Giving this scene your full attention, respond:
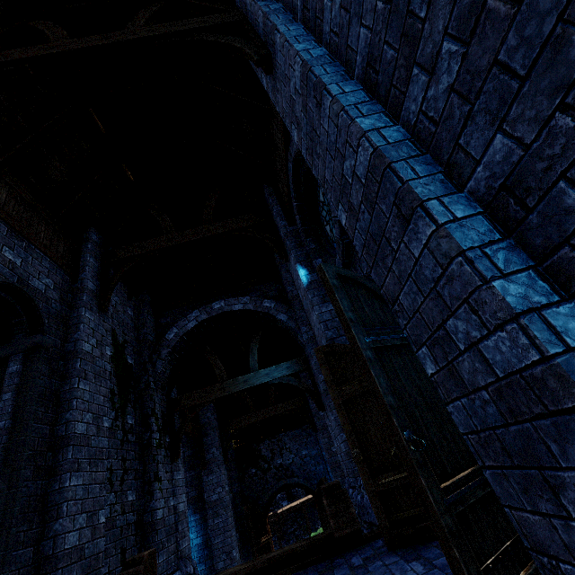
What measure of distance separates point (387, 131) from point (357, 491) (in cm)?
713

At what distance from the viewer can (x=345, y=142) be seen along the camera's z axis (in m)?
2.25

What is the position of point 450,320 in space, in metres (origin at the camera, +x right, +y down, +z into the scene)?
(0.91, 0.18, 1.60)

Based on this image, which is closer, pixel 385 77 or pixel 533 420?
pixel 533 420

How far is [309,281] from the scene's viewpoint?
233 inches

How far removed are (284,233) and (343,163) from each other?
4337mm

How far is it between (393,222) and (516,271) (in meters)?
0.76

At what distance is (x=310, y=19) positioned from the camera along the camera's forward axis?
2893 millimetres

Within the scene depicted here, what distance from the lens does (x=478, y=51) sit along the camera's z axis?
4.34ft

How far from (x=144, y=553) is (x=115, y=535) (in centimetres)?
182

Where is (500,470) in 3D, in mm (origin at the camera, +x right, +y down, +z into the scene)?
(1145, 981, 1543)

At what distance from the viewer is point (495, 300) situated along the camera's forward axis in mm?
1283

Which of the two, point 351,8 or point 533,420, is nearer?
point 533,420

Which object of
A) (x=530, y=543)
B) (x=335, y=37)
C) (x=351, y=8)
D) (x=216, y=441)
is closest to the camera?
(x=530, y=543)

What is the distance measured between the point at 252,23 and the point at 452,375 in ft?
16.6

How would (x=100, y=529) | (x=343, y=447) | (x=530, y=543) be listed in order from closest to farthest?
(x=530, y=543), (x=100, y=529), (x=343, y=447)

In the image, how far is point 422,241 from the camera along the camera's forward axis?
5.40 ft

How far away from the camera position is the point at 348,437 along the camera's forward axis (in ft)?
13.4

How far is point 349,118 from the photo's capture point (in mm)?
2123

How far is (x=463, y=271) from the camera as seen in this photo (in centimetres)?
140

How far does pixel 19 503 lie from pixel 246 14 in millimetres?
7156

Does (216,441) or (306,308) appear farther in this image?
(216,441)

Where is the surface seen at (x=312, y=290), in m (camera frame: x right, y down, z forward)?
(0.50, 0.06, 5.80)
